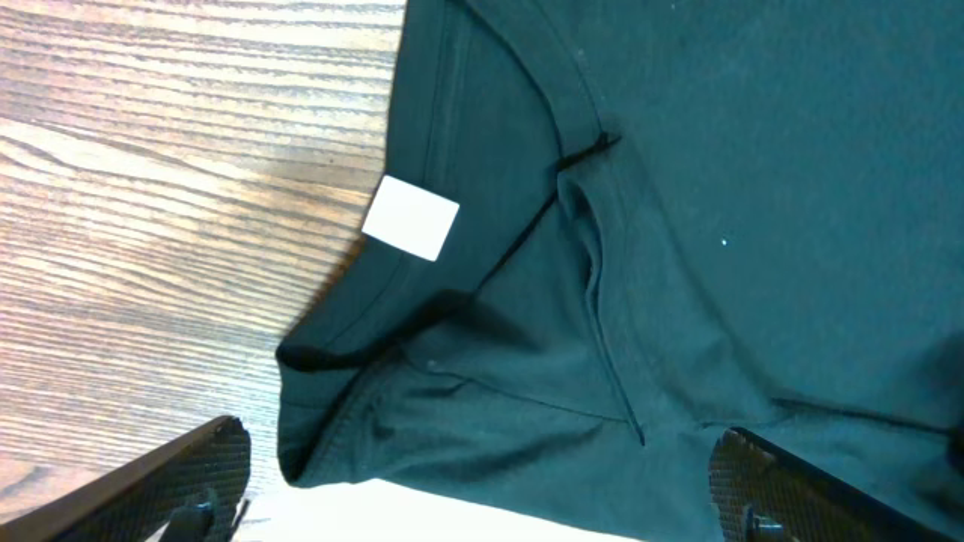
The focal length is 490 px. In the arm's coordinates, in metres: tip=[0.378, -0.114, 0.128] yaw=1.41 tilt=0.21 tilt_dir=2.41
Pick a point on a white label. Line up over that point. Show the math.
White label: at (410, 217)
Where the gripper would land: (448, 263)
Gap right in the image ≈ -0.017 m
Gap up in the image ≈ 0.022 m
Image right, in the arm's axes = (cos(yaw), sin(yaw)) = (cos(1.41), sin(1.41)) = (0.160, 0.987)
Image up, in the arm's axes = (-sin(yaw), cos(yaw)) = (-0.987, 0.160)
Move = gap right × image right + gap up × image up = -0.017 × (0.160, 0.987) + 0.022 × (-0.987, 0.160) = (-0.024, -0.013) m
Target = tip + move = (0.378, -0.114) + (-0.024, -0.013) = (0.354, -0.127) m
Distance to move = √((-0.024)² + (-0.013)²) = 0.027 m
Lined up before moving (within 0.02 m)? 0.027 ≥ 0.02, so no
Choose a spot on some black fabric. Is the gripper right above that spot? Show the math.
Black fabric: at (690, 283)
Where the gripper would land: (448, 263)
Gap right in the image ≈ 0.118 m
Gap up in the image ≈ -0.011 m
Image right, in the arm's axes = (cos(yaw), sin(yaw)) = (cos(1.41), sin(1.41)) = (0.160, 0.987)
Image up, in the arm's axes = (-sin(yaw), cos(yaw)) = (-0.987, 0.160)
Move = gap right × image right + gap up × image up = 0.118 × (0.160, 0.987) + (-0.011) × (-0.987, 0.160) = (0.030, 0.115) m
Target = tip + move = (0.378, -0.114) + (0.030, 0.115) = (0.408, 0.001) m
Distance to move = √(0.030² + 0.115²) = 0.119 m
Lined up (within 0.02 m)? 0.119 ≥ 0.02, so no
